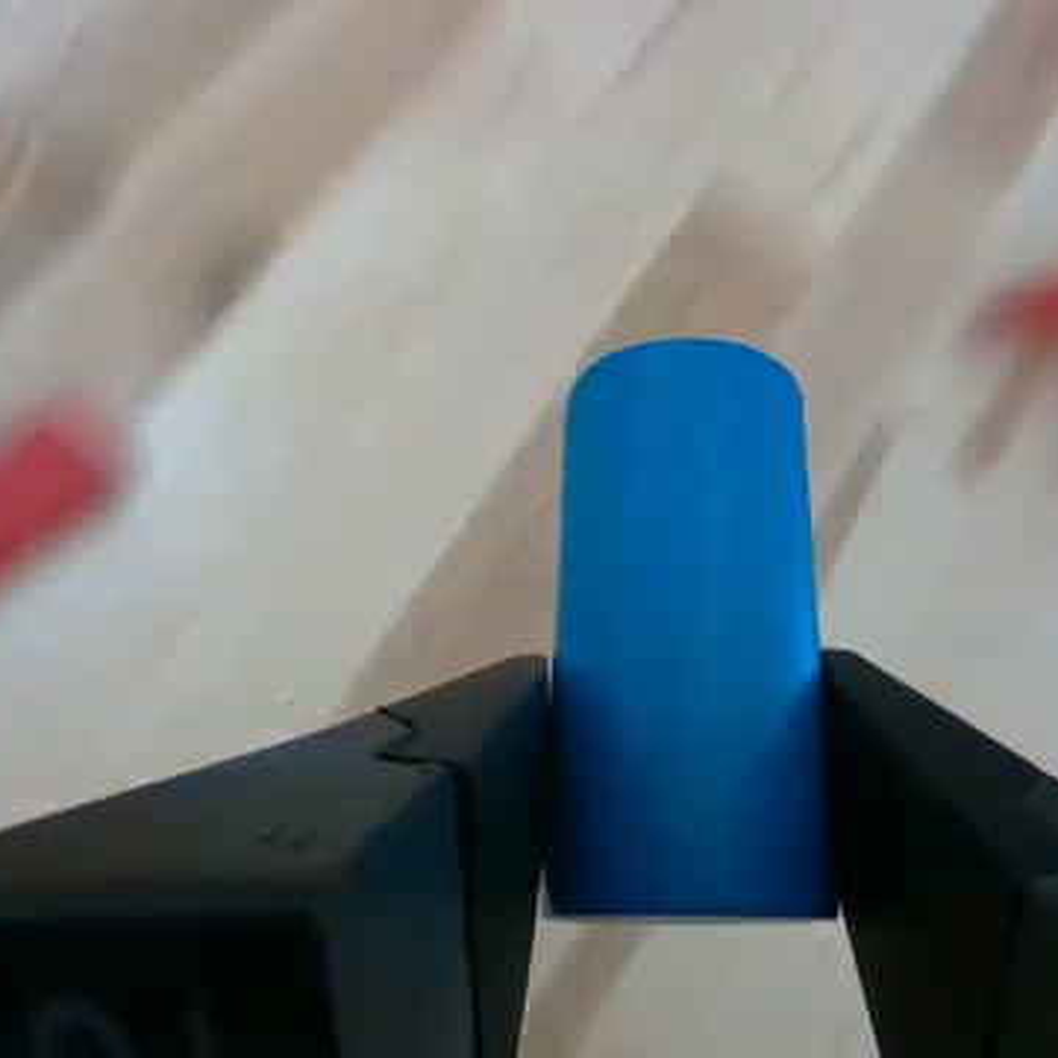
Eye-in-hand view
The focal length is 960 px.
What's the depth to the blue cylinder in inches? 4 in from the camera.
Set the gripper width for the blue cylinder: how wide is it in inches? Probably around 1 in.
